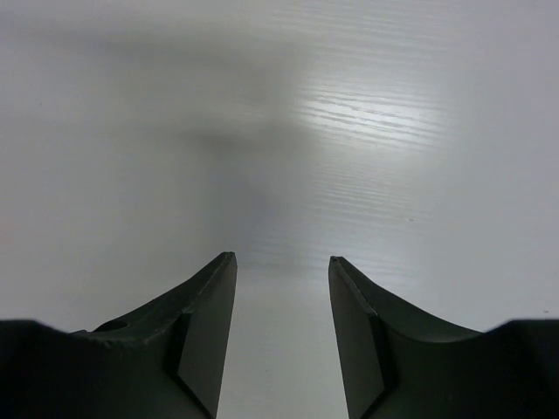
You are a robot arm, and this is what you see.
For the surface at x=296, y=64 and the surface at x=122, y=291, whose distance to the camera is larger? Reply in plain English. For the surface at x=296, y=64 versus the surface at x=122, y=291, the deeper object is the surface at x=122, y=291.
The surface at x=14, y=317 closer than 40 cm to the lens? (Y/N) Y
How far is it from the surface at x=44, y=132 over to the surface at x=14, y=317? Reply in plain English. The segment joining the surface at x=44, y=132 and the surface at x=14, y=317 has a length of 13.8 cm.
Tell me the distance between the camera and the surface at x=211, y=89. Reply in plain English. Along the camera's viewing axis, the surface at x=211, y=89 is 19.8 cm out.
